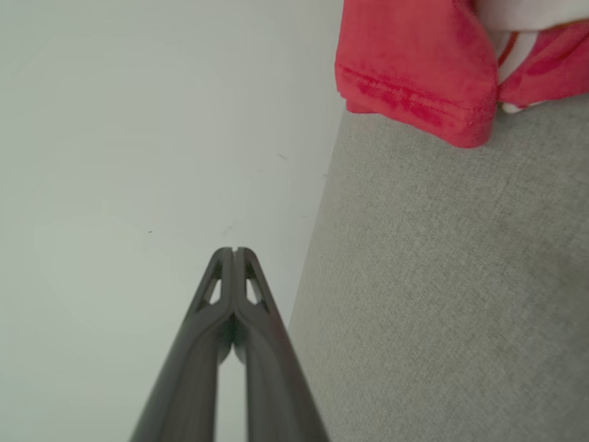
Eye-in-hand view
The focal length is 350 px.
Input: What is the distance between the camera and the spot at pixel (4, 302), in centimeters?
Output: 41.3 centimeters.
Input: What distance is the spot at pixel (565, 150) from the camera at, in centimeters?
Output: 15.2 centimeters.
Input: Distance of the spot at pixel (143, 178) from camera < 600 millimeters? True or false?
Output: True.
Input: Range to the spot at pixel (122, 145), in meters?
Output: 0.369 meters.
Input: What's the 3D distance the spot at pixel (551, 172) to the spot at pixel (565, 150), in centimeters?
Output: 1.0 centimeters.
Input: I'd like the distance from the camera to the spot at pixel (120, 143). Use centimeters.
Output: 36.8 centimeters.
